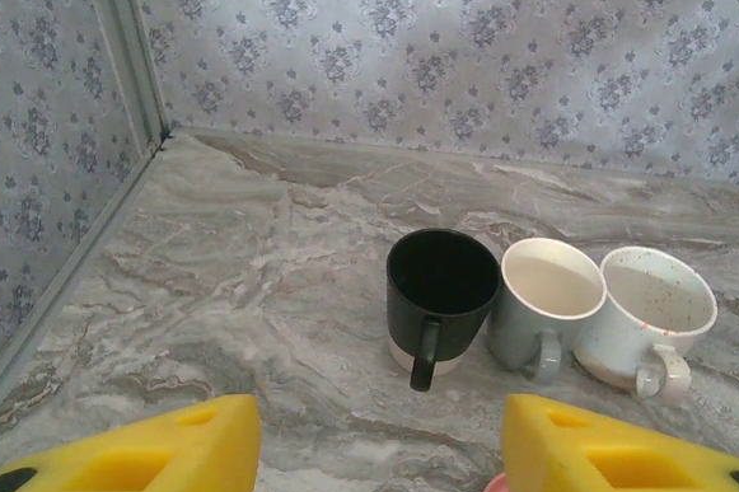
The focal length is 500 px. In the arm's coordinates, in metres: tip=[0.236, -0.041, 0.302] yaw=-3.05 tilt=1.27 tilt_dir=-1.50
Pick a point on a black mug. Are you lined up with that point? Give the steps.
Black mug: pixel (445, 281)
Spot straight below the gripper: below the picture
Error right in the picture ≈ 0.070 m
Error up in the picture ≈ 0.240 m
Picture right, in the arm's axes = (cos(yaw), sin(yaw)) = (cos(-3.05), sin(-3.05)) = (-0.996, -0.091)
Picture up, in the arm's axes = (-sin(yaw), cos(yaw)) = (0.091, -0.996)
Move = error right * picture right + error up * picture up = 0.070 * (-0.996, -0.091) + 0.240 * (0.091, -0.996) = (-0.048, -0.245) m
Target = tip + move = (0.236, -0.041) + (-0.048, -0.245) = (0.188, -0.286) m
Distance to move = sqrt((-0.048)^2 + (-0.245)^2) = 0.250 m
Lined up (within 0.02 m)? 0.250 >= 0.02, so no
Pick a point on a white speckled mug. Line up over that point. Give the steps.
White speckled mug: pixel (660, 309)
Spot straight below the gripper: below the picture
Error right in the picture ≈ 0.262 m
Error up in the picture ≈ 0.232 m
Picture right, in the arm's axes = (cos(yaw), sin(yaw)) = (cos(-3.05), sin(-3.05)) = (-0.996, -0.091)
Picture up, in the arm's axes = (-sin(yaw), cos(yaw)) = (0.091, -0.996)
Move = error right * picture right + error up * picture up = 0.262 * (-0.996, -0.091) + 0.232 * (0.091, -0.996) = (-0.240, -0.255) m
Target = tip + move = (0.236, -0.041) + (-0.240, -0.255) = (-0.004, -0.296) m
Distance to move = sqrt((-0.240)^2 + (-0.255)^2) = 0.350 m
Lined up to begin with (within 0.02 m)? 0.350 >= 0.02, so no
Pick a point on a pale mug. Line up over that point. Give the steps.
Pale mug: pixel (555, 284)
Spot straight below the gripper: below the picture
Error right in the picture ≈ 0.159 m
Error up in the picture ≈ 0.230 m
Picture right, in the arm's axes = (cos(yaw), sin(yaw)) = (cos(-3.05), sin(-3.05)) = (-0.996, -0.091)
Picture up, in the arm's axes = (-sin(yaw), cos(yaw)) = (0.091, -0.996)
Move = error right * picture right + error up * picture up = 0.159 * (-0.996, -0.091) + 0.230 * (0.091, -0.996) = (-0.137, -0.244) m
Target = tip + move = (0.236, -0.041) + (-0.137, -0.244) = (0.099, -0.285) m
Distance to move = sqrt((-0.137)^2 + (-0.244)^2) = 0.280 m
Lined up to begin with (within 0.02 m)? 0.280 >= 0.02, so no
